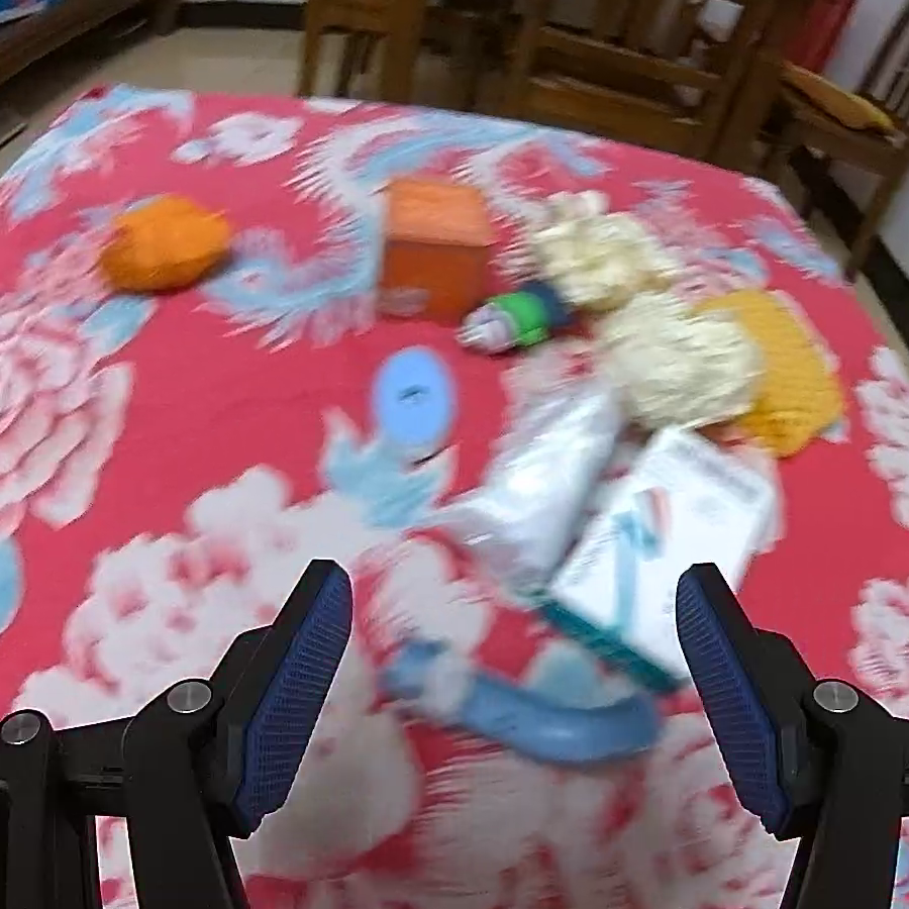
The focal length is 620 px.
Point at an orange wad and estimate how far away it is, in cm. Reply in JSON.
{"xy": [164, 243], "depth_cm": 22.9}
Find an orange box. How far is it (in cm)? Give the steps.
Position in the image: (433, 249)
Edges: (383, 245), (493, 253)
Apparent size = sqrt((493 - 383)**2 + (253 - 245)**2) = 110 px
Real size ~ 4.3 cm
Depth = focal length * real size / apparent size = 620 * 4.3 / 110 = 24.2 cm
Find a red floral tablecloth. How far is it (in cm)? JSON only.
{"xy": [148, 486], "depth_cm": 18.1}
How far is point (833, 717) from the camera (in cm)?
6.8
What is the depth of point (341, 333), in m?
0.246
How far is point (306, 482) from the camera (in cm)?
19.8
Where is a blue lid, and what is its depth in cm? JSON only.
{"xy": [415, 394], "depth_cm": 23.4}
